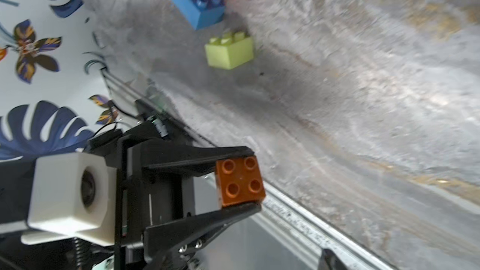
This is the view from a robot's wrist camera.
A graduated filter darkens the photo progressively toward its bottom edge. Which of the square lime green brick @ (228, 51) or the blue lego brick @ (201, 6) gets darkened more?
the square lime green brick

If the image is covered over from the bottom upward, is the blue lego brick @ (201, 6) hidden before the orange brick @ (238, 177)?
no

After rotating the image 180 degrees, would the square lime green brick @ (228, 51) be shown lower than the orange brick @ (238, 177)?
yes

